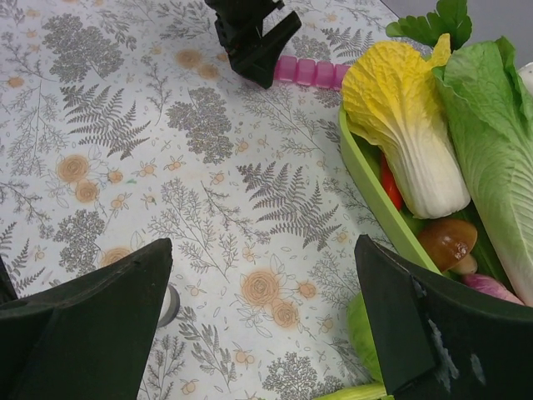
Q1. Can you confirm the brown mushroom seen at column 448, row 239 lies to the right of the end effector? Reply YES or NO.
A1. YES.

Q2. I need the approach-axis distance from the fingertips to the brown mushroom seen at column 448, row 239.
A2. Roughly 117 mm.

